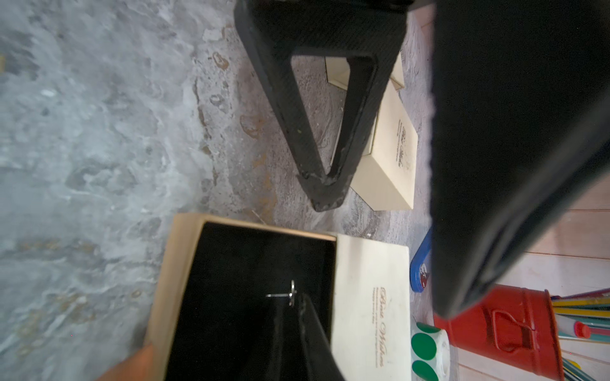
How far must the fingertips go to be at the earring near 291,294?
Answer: 0.2 inches
